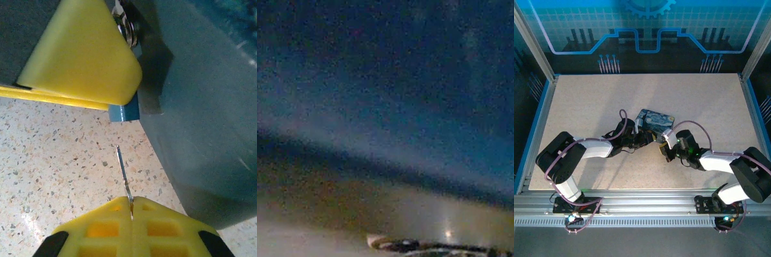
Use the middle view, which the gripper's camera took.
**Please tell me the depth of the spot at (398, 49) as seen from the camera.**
4.2 cm

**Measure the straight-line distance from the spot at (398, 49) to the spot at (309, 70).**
0.9 cm

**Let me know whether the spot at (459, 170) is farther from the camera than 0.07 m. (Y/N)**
N

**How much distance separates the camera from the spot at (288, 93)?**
3.5 cm

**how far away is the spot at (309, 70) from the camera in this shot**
3.6 cm

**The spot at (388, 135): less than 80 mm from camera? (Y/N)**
Y

